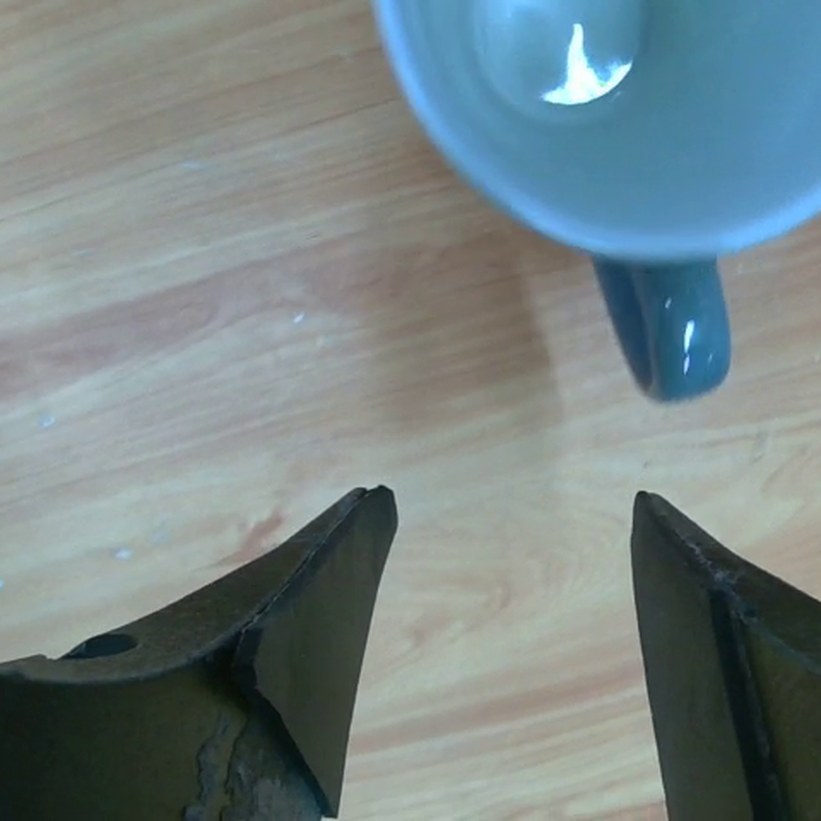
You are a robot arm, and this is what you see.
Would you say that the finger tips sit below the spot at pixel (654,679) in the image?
no

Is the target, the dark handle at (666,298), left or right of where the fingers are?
right

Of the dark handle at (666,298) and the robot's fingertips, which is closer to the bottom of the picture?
the robot's fingertips

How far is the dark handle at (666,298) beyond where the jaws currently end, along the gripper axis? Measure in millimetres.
about 5 mm

